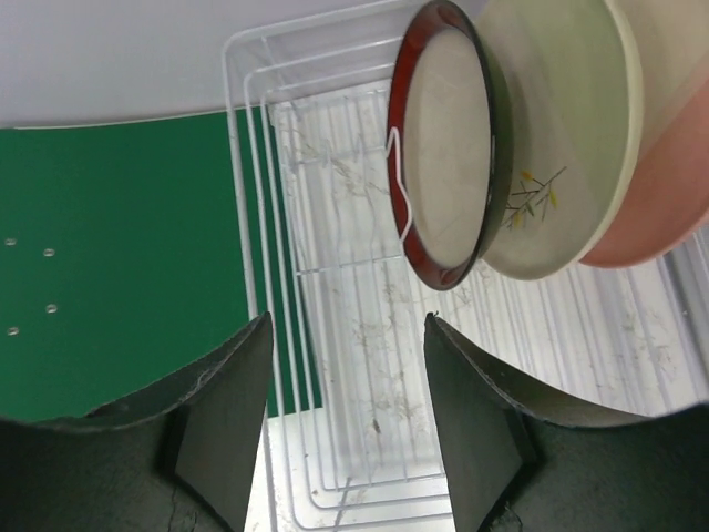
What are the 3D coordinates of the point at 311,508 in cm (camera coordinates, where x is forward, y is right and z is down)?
(38.8, -3.7, 21.8)

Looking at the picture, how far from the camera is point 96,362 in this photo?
380 mm

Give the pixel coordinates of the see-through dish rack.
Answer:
[366, 366]

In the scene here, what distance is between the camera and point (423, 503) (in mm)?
378

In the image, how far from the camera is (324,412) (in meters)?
0.40

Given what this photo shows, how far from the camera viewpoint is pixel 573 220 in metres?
0.27

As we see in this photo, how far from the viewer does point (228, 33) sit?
365 millimetres

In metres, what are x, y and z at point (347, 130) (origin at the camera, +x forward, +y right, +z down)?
(0.452, -0.005, -0.143)

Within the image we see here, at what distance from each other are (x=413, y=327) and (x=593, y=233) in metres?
0.19

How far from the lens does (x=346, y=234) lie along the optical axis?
0.43 m

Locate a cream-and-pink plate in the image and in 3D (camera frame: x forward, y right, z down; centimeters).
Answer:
[665, 188], at (25.8, 18.8, -4.7)

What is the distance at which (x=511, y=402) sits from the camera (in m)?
0.08

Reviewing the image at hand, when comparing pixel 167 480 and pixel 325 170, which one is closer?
pixel 167 480

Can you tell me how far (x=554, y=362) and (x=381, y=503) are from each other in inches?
7.82

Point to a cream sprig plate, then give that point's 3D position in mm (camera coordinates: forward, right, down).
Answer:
[554, 166], at (284, 133, -66)

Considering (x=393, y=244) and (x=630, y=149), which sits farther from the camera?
(x=393, y=244)

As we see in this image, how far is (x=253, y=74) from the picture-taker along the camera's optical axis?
1.338 feet

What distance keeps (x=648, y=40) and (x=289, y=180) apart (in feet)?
1.02

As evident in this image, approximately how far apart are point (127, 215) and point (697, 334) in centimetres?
53.1

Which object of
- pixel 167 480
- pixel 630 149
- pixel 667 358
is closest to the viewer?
pixel 167 480
